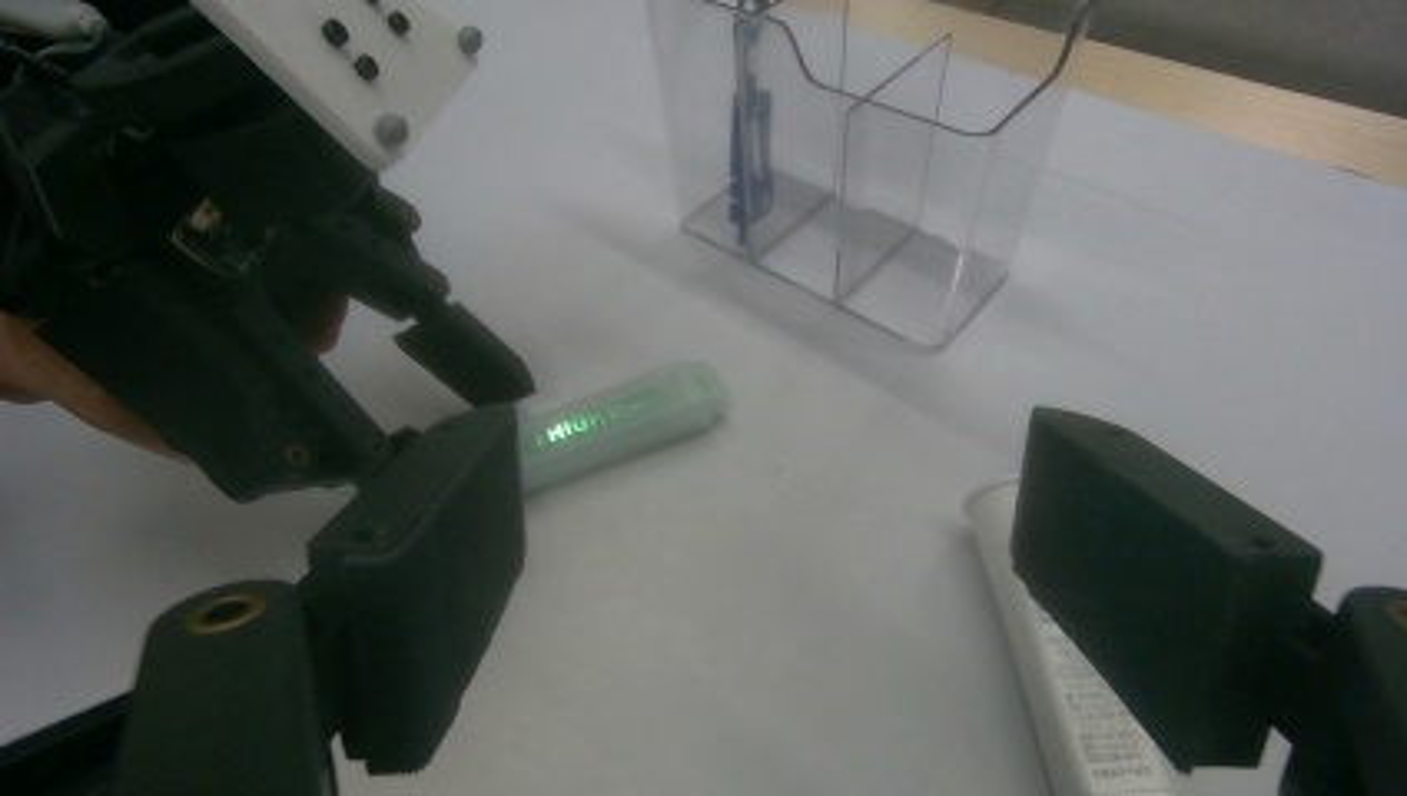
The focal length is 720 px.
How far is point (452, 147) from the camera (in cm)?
37.3
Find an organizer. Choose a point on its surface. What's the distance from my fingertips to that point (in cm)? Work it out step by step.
Where the fingertips would meet: pixel (759, 440), depth ≈ 11.2 cm
Organizer: pixel (861, 124), depth ≈ 21.2 cm
Forward = object depth - fingertip depth = 21.2 - 11.2 = 10.0 cm
Right of the fingertips ≈ 3.8 cm
Down from the fingertips ≈ -8.7 cm
Total distance = sqrt(forward^2 + right^2 + down^2) = sqrt(10.0^2 + 3.8^2 + (-8.7)^2) = 13.8 cm
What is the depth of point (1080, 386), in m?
0.243
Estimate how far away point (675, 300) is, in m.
0.286
